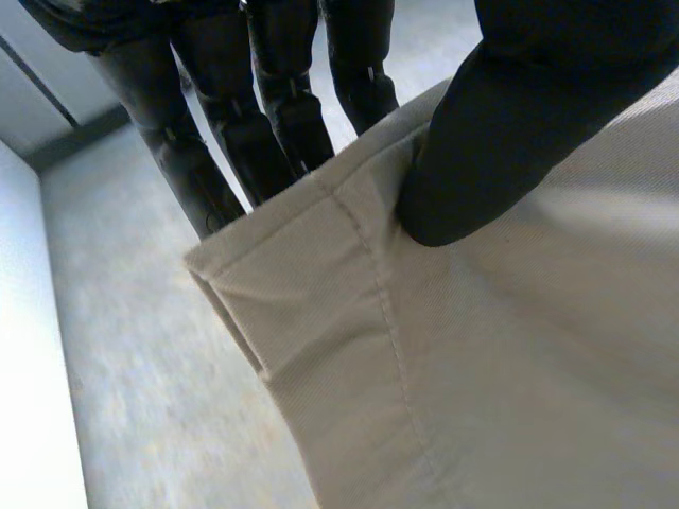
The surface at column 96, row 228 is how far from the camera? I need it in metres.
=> 1.01
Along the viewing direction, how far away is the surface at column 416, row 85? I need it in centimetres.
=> 100
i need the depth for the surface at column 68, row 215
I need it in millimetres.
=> 1062
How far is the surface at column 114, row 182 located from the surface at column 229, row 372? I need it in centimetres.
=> 72
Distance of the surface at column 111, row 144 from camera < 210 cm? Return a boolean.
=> true
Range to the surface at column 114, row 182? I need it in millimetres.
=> 1103
